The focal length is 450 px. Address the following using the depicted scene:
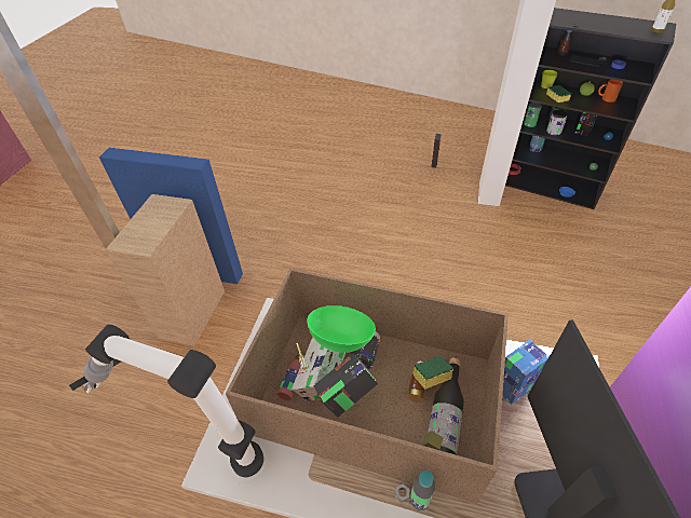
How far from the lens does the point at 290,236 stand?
2597 mm

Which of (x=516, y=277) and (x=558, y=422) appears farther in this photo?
(x=516, y=277)

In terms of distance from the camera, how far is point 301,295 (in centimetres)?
135.8

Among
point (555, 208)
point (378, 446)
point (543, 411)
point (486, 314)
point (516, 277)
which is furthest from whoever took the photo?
point (555, 208)

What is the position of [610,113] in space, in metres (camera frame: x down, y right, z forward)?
(-0.737, 1.345, 2.306)

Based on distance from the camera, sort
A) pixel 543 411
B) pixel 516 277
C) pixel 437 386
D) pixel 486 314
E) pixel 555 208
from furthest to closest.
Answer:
pixel 555 208, pixel 516 277, pixel 437 386, pixel 486 314, pixel 543 411

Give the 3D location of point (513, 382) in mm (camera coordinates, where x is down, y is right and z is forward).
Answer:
(318, 431, 1168)

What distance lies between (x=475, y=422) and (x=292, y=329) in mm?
583

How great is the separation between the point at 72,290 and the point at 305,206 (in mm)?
1334

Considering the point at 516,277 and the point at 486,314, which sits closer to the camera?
the point at 486,314

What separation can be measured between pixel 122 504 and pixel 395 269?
1.556 metres

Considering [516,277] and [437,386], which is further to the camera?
[516,277]

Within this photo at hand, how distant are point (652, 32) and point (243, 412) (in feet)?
7.728

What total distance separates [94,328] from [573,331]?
83.52 inches

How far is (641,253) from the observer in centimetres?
242.1

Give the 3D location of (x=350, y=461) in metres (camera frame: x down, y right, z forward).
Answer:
(0.494, 0.012, 1.108)

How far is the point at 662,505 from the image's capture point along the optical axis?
69.7 cm

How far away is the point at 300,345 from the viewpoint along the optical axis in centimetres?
136.9

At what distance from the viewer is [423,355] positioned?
133.2cm

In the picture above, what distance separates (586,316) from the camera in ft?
7.062

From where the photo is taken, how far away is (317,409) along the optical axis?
1.229 m

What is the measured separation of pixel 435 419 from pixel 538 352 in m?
0.311

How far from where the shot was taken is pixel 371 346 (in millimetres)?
1286
